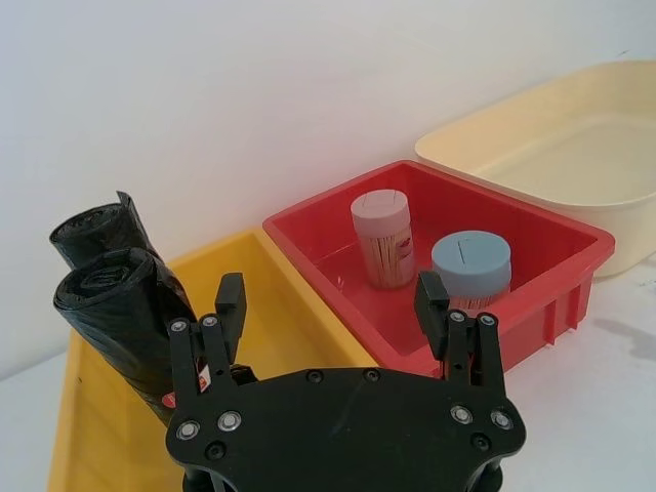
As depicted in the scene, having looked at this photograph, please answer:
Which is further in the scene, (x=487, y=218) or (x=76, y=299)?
(x=487, y=218)

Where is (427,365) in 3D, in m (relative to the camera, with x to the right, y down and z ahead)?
(0.055, 0.070, 0.224)

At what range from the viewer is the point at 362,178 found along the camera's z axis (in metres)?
0.438

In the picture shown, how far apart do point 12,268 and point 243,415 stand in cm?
37.5

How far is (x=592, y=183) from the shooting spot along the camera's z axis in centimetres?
45.6

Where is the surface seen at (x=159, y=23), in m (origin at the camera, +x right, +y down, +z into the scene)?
(-0.153, -0.195, 0.361)

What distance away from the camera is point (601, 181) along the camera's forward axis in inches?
17.94

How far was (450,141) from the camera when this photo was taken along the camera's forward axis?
1.601 feet

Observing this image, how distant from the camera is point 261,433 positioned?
104 mm

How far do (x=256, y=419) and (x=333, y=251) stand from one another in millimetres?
342

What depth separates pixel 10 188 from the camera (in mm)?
350

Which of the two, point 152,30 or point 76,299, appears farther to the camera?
point 152,30

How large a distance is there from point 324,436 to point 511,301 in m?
0.181

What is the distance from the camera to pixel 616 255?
0.321 metres

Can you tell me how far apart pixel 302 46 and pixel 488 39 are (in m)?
0.253

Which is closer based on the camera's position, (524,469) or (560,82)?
(524,469)

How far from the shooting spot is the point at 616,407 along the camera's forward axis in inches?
9.94

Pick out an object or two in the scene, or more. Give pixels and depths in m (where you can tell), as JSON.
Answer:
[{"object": "yellow bin", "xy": [292, 309]}, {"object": "garbage bag", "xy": [114, 309], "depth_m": 0.170}]
